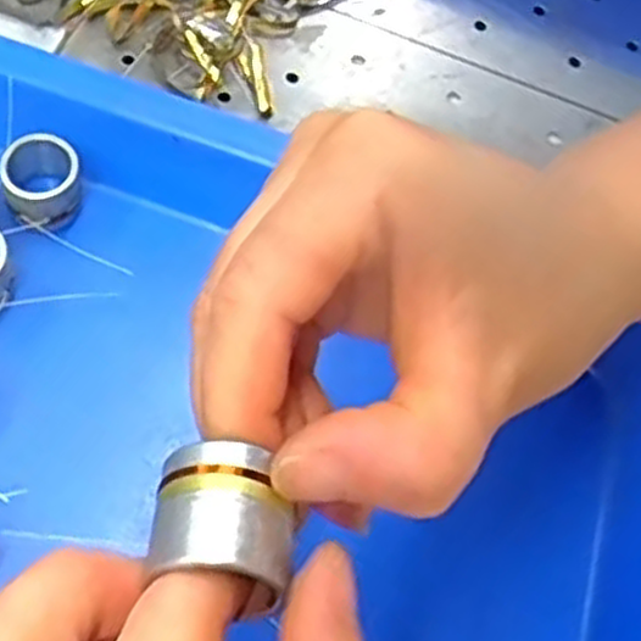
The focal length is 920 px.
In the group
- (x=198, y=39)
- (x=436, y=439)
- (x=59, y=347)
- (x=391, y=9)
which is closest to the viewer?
(x=436, y=439)

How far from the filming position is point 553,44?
377mm

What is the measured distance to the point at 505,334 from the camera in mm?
181

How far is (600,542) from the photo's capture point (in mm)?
297

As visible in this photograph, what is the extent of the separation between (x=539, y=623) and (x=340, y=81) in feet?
0.646

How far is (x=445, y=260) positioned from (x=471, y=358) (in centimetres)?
1.9

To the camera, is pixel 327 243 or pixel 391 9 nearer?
pixel 327 243

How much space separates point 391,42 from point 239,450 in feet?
0.788

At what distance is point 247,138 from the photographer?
0.956 ft

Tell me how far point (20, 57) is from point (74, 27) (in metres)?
0.058

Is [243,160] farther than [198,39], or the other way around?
[198,39]

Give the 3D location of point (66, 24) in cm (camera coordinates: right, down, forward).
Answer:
(-9.8, -11.4, 33.8)

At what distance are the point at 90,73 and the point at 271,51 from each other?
0.084 metres

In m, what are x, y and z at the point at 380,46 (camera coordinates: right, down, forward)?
(0.024, -0.109, 0.359)

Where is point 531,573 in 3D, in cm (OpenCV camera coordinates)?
(6.3, 7.5, 29.7)

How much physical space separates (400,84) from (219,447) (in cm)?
22.4

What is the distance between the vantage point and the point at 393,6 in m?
0.368

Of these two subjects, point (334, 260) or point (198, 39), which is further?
point (198, 39)

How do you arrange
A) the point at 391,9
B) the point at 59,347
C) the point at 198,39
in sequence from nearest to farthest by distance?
the point at 59,347
the point at 198,39
the point at 391,9

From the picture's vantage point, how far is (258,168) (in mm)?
290

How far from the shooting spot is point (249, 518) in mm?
160

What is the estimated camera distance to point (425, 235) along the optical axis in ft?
0.575

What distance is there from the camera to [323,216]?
0.169 m
